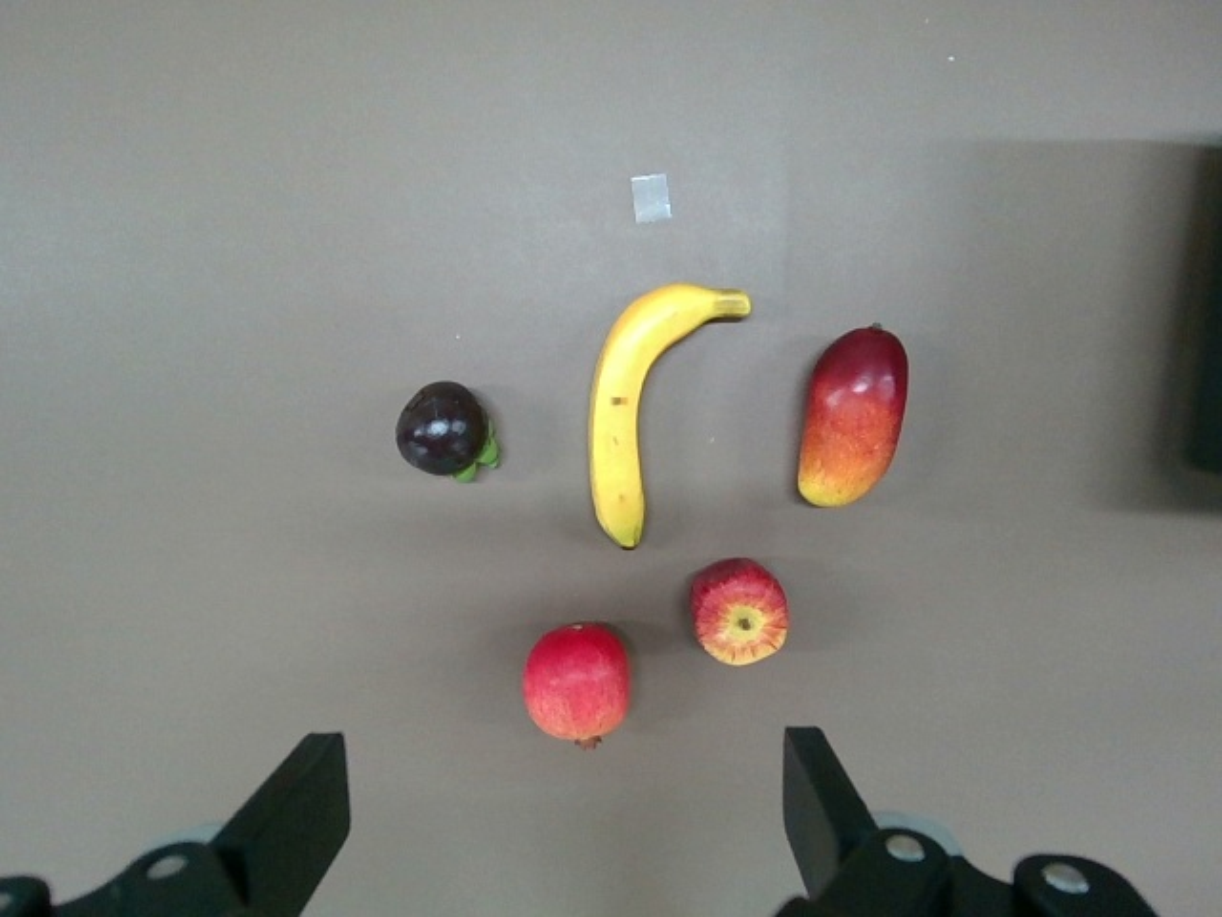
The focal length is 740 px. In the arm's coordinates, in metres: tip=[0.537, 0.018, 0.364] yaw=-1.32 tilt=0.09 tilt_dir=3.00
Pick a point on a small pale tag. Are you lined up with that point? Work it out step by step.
Small pale tag: at (650, 197)
Where the gripper would land: (619, 474)
Offset right in the image ≈ 0.023 m
Offset up in the image ≈ 0.183 m
Image right, in the arm's axes = (cos(yaw), sin(yaw)) = (cos(-1.32), sin(-1.32)) = (0.248, -0.969)
Image up, in the arm's axes = (-sin(yaw), cos(yaw)) = (0.969, 0.248)
Move = offset right * image right + offset up * image up = 0.023 * (0.248, -0.969) + 0.183 * (0.969, 0.248) = (0.183, 0.023) m
Goal = tip + move = (0.537, 0.018) + (0.183, 0.023) = (0.720, 0.041) m
Distance to move = sqrt(0.183^2 + 0.023^2) = 0.184 m
Lined up (within 0.02 m)? 0.184 >= 0.02, so no
